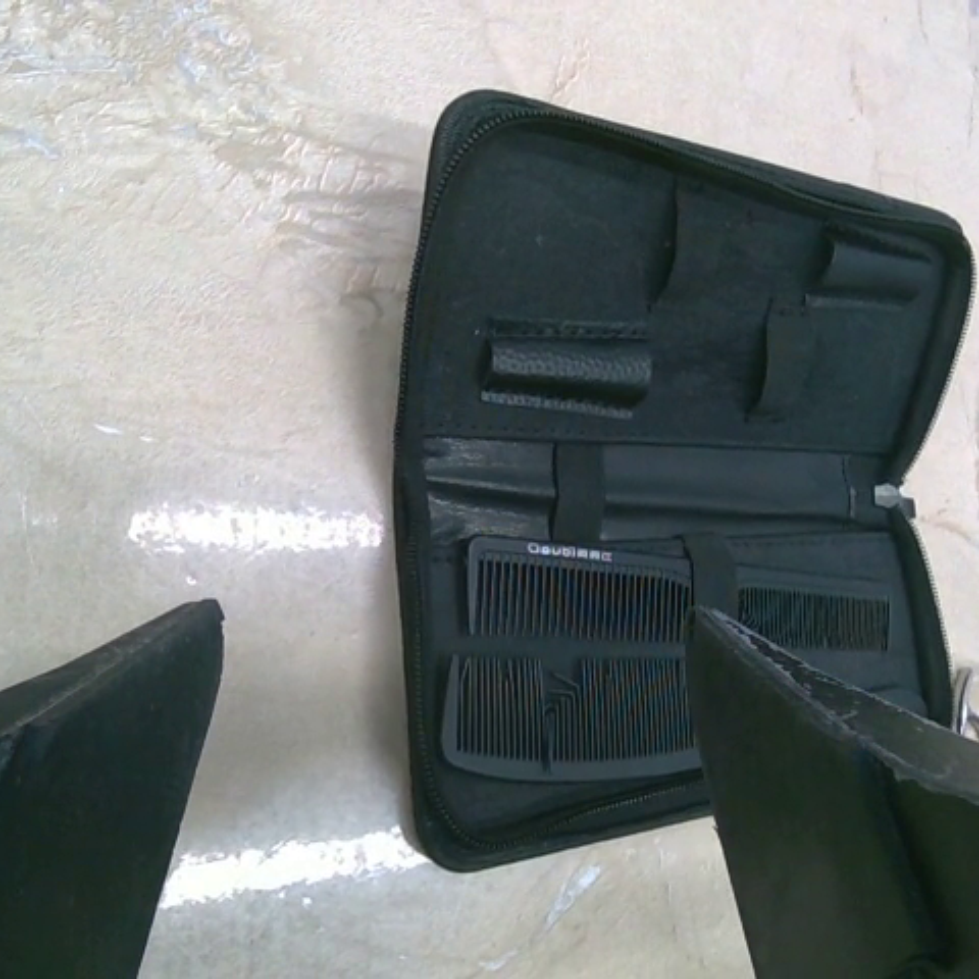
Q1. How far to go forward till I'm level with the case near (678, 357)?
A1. Estimated 0.120 m.

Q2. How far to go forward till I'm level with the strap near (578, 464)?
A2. Estimated 0.091 m.

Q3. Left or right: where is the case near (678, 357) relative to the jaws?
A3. Looks like right.

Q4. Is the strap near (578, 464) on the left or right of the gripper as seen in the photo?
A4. Right for the strap near (578, 464).

